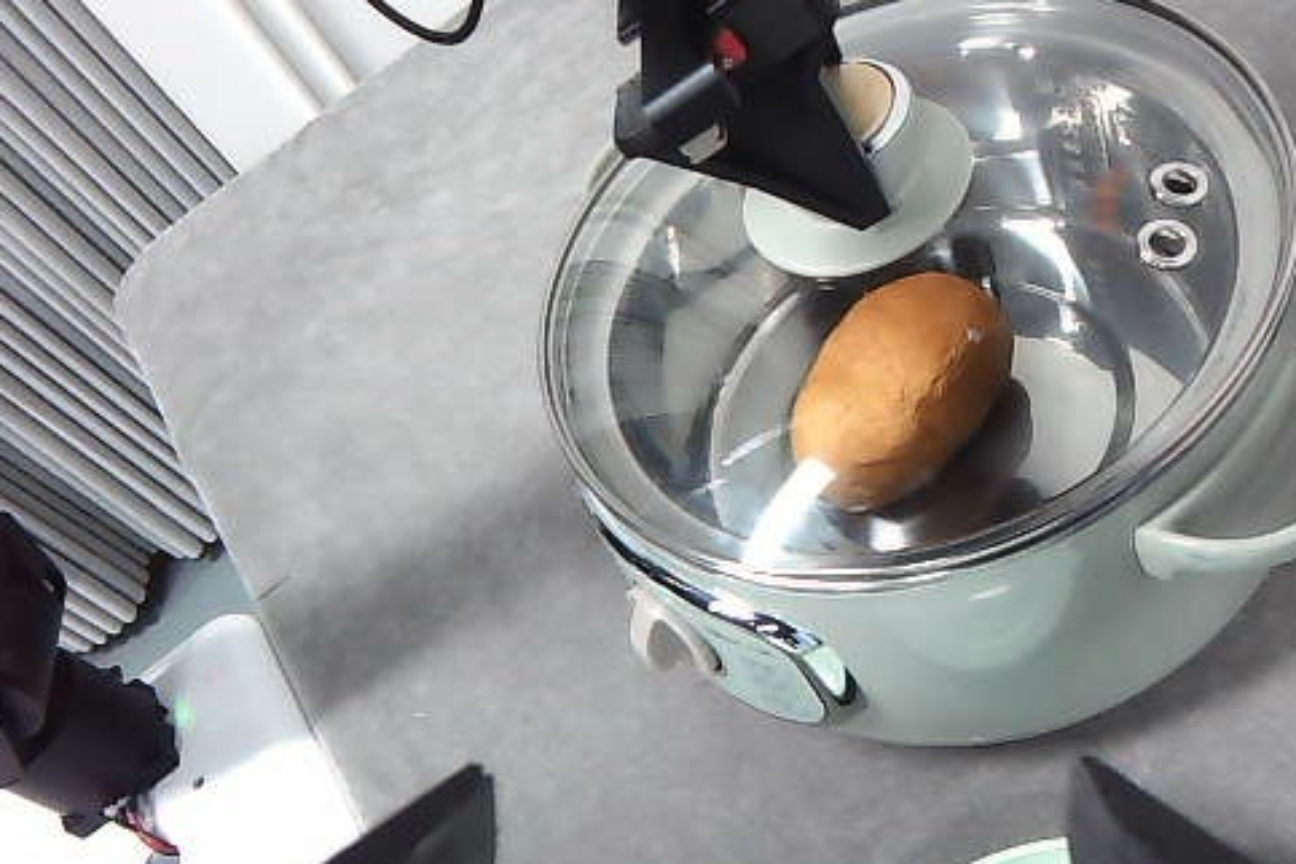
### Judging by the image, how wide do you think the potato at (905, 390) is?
2.3 inches

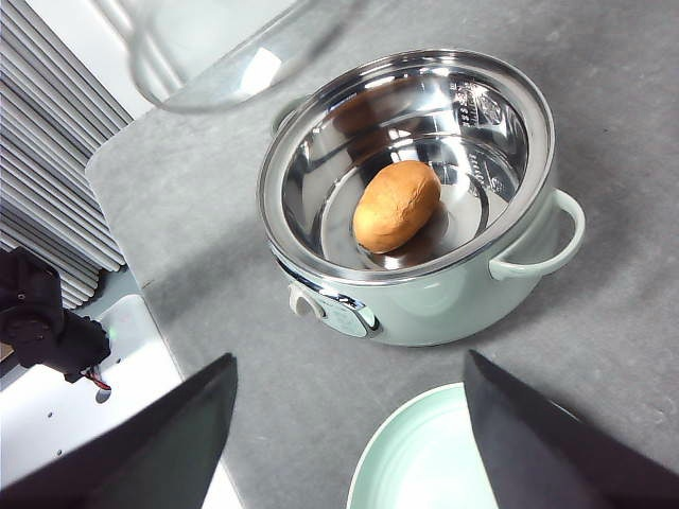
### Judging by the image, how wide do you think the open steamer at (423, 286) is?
8.6 inches

